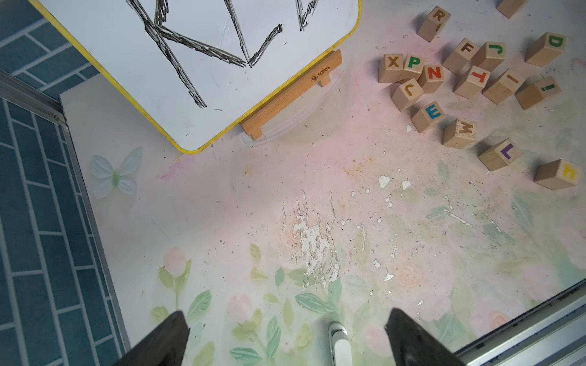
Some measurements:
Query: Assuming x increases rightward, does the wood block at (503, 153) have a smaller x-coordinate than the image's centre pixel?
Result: no
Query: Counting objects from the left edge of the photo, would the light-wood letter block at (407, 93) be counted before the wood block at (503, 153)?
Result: yes
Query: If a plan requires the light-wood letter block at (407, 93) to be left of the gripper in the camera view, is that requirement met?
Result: no
